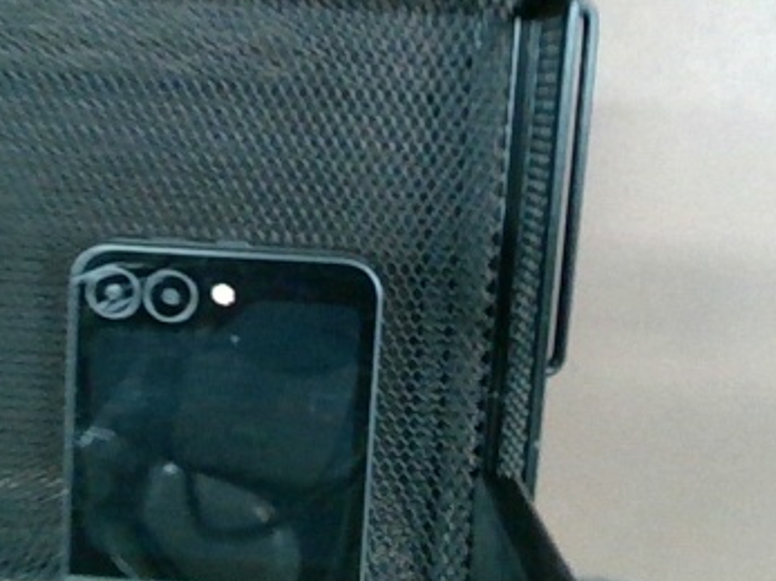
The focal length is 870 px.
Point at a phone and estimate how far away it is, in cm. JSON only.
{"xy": [222, 358], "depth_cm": 20.3}
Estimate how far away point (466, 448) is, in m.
0.230
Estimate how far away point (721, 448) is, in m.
0.350
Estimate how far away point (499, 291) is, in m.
0.210
